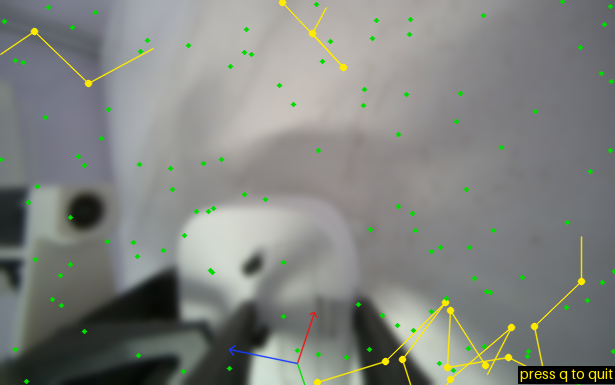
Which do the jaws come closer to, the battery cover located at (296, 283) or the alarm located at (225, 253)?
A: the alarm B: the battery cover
B
